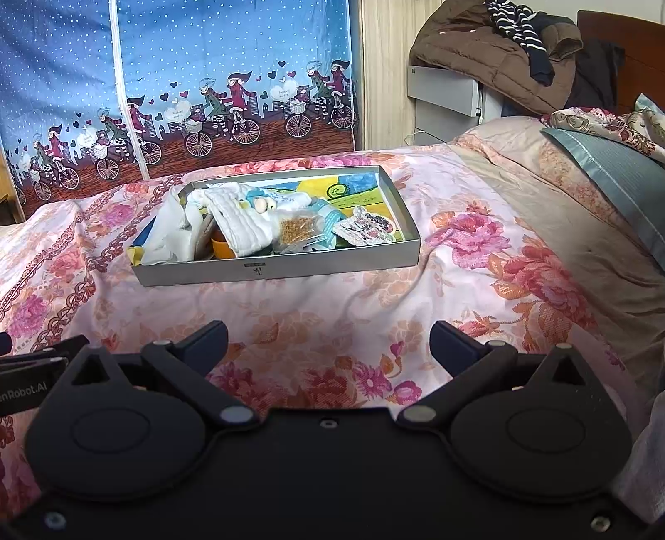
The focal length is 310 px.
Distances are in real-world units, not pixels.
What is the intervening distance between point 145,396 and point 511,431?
8.0 centimetres

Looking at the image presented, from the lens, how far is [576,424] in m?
0.047

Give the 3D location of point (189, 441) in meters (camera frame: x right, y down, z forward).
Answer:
(-0.028, 0.032, 0.048)

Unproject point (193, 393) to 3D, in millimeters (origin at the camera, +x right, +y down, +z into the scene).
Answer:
(-34, 29, 65)

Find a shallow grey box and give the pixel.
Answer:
[279, 270]

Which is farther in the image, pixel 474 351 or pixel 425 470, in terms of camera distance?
pixel 474 351

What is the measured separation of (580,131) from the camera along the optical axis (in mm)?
530

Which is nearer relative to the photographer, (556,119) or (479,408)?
(479,408)

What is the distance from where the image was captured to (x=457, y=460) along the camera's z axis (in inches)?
1.83

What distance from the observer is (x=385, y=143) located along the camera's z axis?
3.501 feet

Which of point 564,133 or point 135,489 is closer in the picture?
point 135,489

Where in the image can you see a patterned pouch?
(368, 228)

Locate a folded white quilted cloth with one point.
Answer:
(245, 233)

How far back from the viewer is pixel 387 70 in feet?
3.017

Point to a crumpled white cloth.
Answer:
(171, 233)

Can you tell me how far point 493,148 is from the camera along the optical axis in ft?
2.240

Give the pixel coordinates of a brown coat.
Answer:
[478,53]

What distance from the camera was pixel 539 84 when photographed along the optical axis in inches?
22.71

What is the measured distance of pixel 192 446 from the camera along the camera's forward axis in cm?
4.7

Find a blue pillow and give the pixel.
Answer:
(615, 178)

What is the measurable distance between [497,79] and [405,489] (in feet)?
3.002

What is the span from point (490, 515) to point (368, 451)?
26mm

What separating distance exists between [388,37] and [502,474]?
1.187m
